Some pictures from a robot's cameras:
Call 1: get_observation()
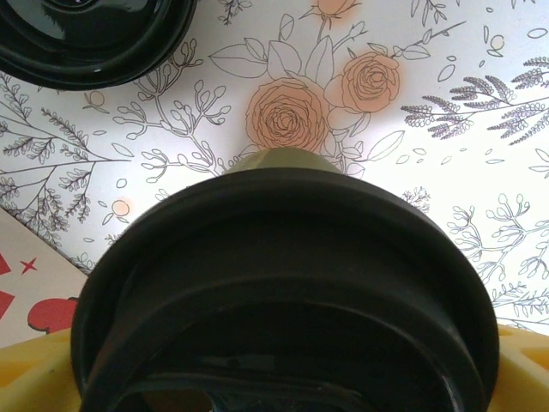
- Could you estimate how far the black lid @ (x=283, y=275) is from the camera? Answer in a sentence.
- In camera coordinates, the black lid @ (x=283, y=275) has a depth of 2.1 inches.
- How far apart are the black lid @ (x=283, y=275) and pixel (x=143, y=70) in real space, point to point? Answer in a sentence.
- In the real scene, the black lid @ (x=283, y=275) and pixel (x=143, y=70) are separated by 4.2 inches, point to point.
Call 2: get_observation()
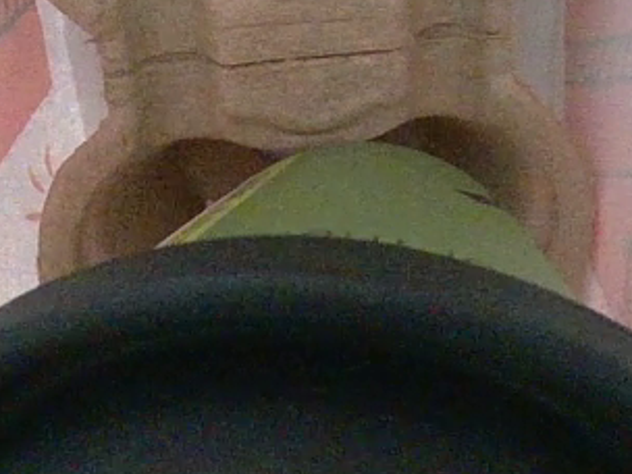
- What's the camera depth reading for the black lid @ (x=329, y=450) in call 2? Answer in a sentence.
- The estimated depth of the black lid @ (x=329, y=450) in call 2 from the camera is 2.2 inches.
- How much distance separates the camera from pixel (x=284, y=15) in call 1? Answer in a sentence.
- Pixel (x=284, y=15) in call 1 has a depth from the camera of 5.6 inches.
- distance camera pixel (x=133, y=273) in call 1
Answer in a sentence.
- Measured from the camera, pixel (x=133, y=273) in call 1 is 2.7 inches away.
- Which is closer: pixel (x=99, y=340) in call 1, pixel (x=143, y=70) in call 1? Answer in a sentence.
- Comparing pixel (x=99, y=340) in call 1 and pixel (x=143, y=70) in call 1, the smaller distance from the camera belongs to pixel (x=99, y=340) in call 1.
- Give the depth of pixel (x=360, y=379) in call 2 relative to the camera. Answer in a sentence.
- The z-distance from the camera to pixel (x=360, y=379) in call 2 is 2.5 inches.
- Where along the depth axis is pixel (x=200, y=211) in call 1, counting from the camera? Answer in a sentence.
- Pixel (x=200, y=211) in call 1 lies at roughly 2.5 inches from the camera.
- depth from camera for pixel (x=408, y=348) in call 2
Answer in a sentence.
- The image puts pixel (x=408, y=348) in call 2 at a depth of 2.5 inches.
